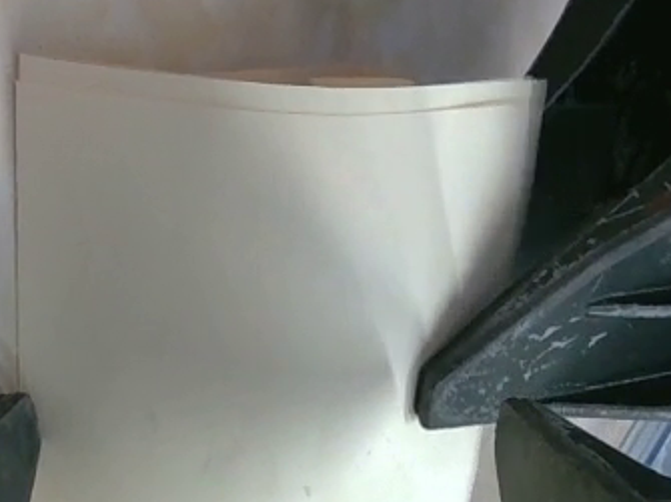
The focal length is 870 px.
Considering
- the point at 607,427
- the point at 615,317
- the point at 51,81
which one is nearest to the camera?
the point at 51,81

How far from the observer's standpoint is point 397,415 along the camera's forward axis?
0.159 m

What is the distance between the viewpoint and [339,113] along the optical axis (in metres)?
0.134

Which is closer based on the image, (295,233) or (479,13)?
(295,233)

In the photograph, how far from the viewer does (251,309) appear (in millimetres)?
140

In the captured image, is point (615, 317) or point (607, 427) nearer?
point (615, 317)

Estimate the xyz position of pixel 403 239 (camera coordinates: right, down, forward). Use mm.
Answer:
(11, -2, 147)

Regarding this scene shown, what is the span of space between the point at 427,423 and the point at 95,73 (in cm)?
8.5

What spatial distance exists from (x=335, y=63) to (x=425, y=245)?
5.8cm

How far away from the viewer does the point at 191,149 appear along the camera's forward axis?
0.131 meters

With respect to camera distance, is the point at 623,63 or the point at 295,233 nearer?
the point at 295,233

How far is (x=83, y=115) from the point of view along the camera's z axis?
130mm

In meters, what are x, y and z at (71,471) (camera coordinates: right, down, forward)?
(-0.048, 0.039, 0.149)

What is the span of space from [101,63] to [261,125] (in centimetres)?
3.1

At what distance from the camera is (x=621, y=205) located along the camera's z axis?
0.526ft

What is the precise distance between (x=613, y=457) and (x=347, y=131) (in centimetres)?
6.1

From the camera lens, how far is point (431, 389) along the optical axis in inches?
6.21

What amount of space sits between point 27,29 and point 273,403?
0.072 meters

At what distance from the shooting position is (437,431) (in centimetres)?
16.7

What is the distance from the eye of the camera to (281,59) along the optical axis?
17.6 cm

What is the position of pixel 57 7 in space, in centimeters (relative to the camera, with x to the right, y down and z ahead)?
(-4.3, -3.7, 13.1)

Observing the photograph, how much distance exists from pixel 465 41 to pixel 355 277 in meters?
0.110

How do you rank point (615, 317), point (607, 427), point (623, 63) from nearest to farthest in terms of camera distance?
point (615, 317) → point (623, 63) → point (607, 427)
